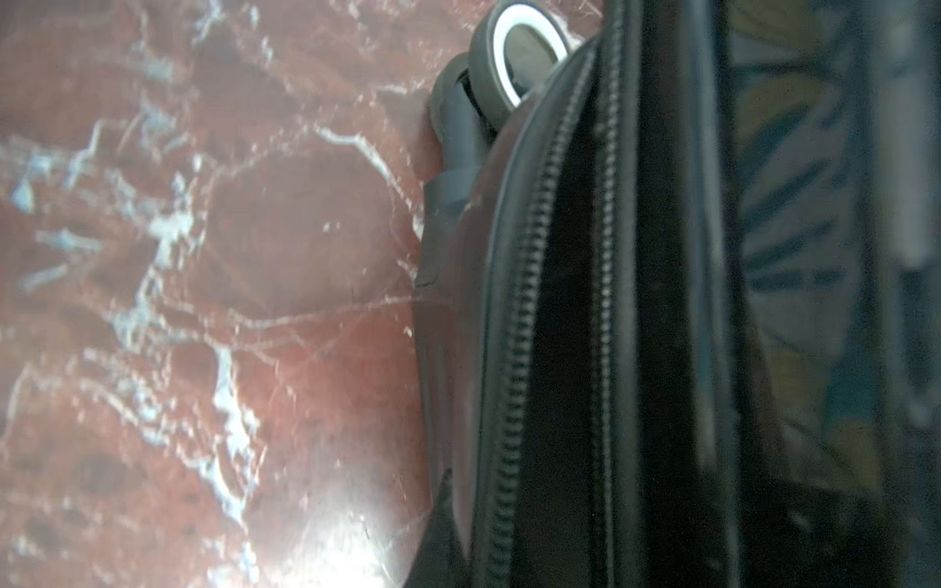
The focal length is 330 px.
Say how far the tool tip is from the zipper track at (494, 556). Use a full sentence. Distance from the claw tips to the zipper track at (494, 556) is estimated at 4.0 cm.
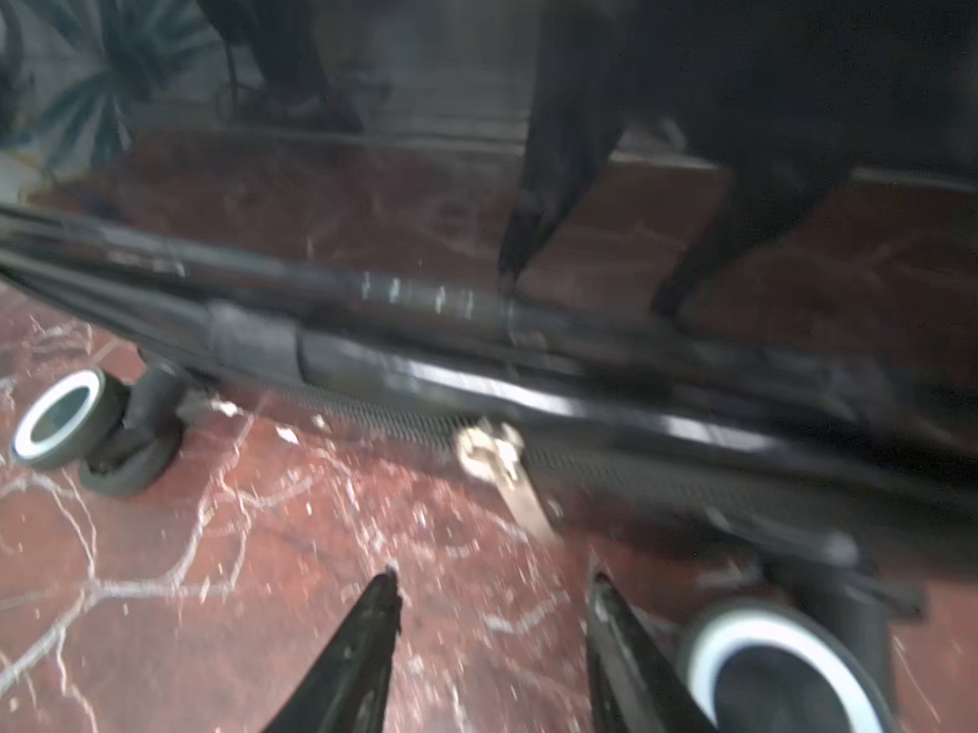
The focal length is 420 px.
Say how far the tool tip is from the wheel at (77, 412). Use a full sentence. Distance from the claw tips to the wheel at (77, 412) is estimated at 25.2 cm.
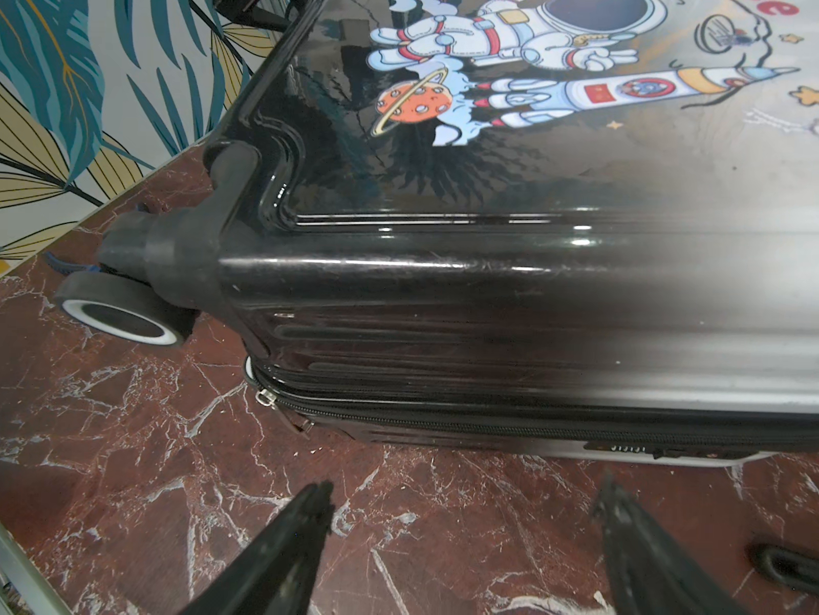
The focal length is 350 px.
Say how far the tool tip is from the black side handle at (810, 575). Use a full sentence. Distance from the claw tips to the black side handle at (810, 575) is estimated at 31.0 cm.
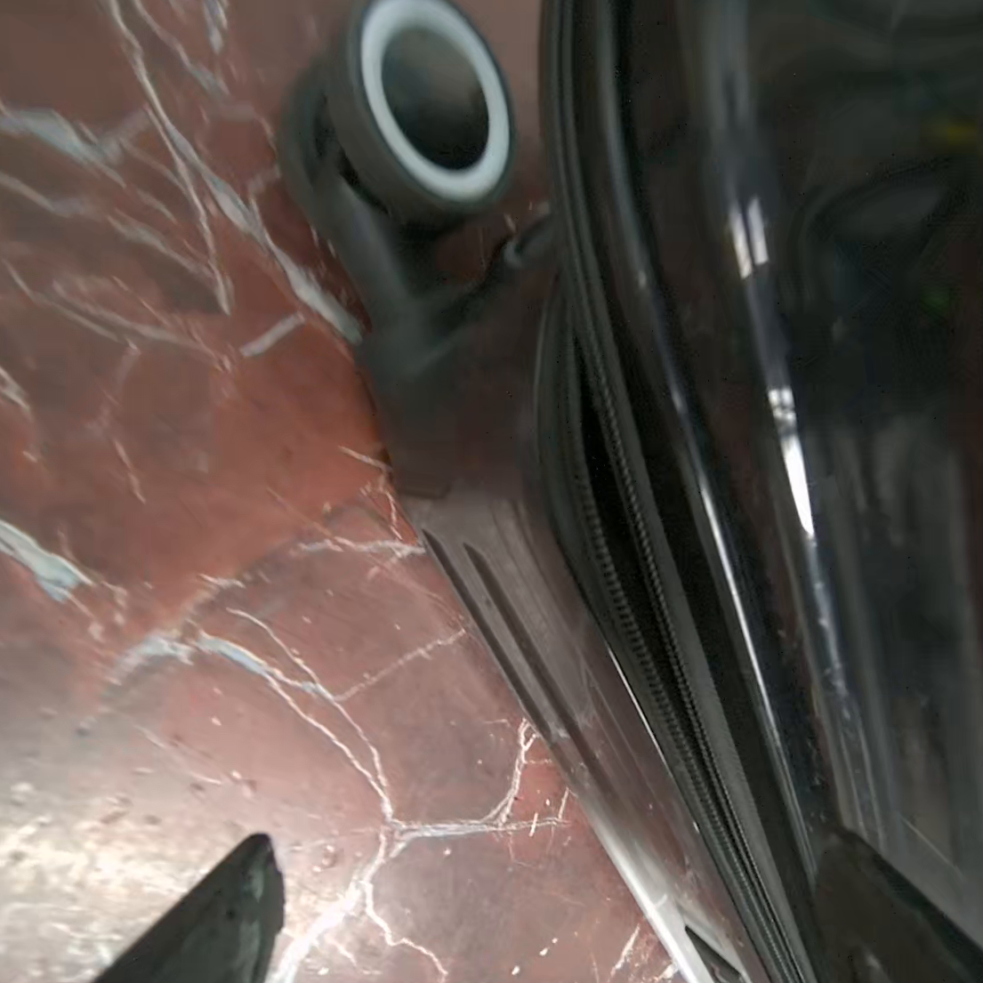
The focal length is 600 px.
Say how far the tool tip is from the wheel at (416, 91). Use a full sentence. Distance from the claw tips to the wheel at (416, 91) is estimated at 17.2 cm.
